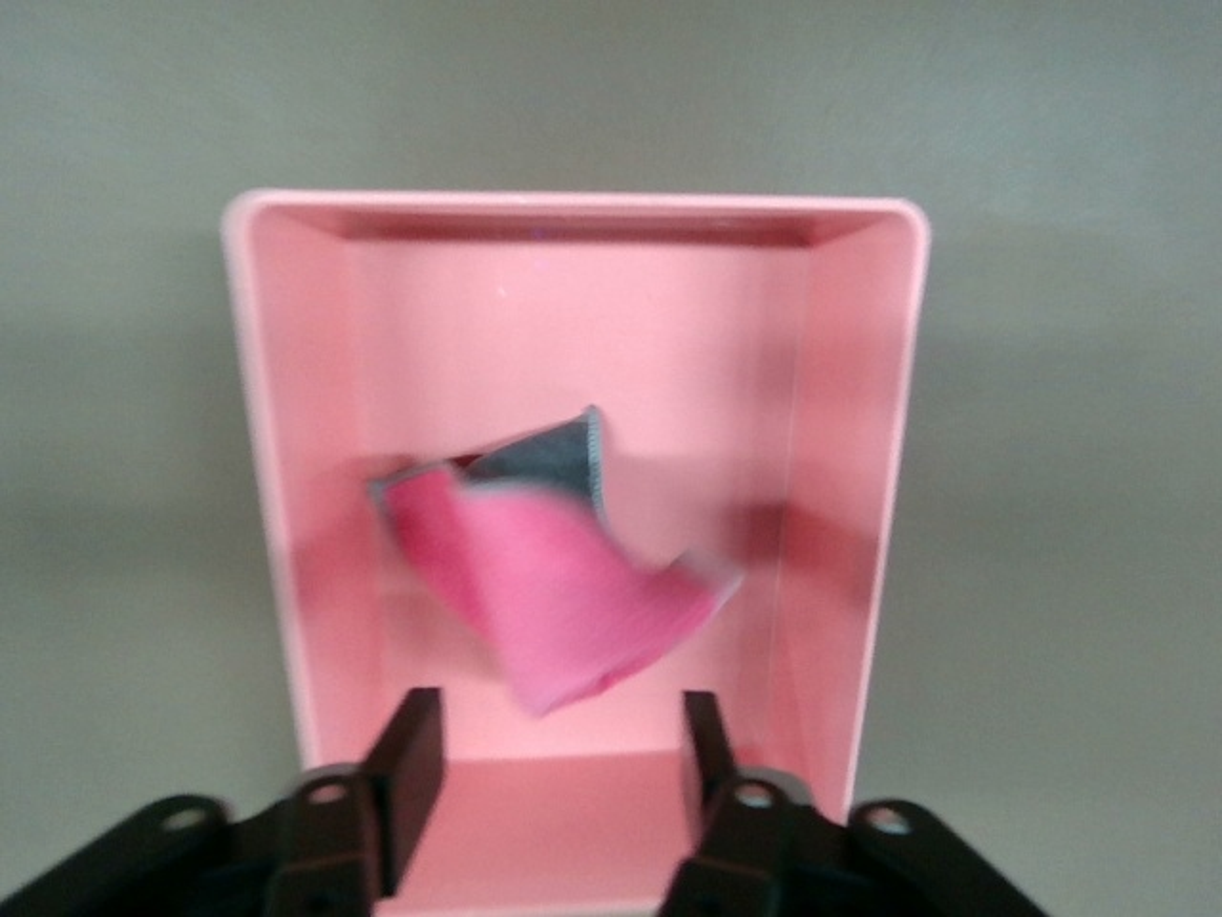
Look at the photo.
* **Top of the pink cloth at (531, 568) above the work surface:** 0.08 m
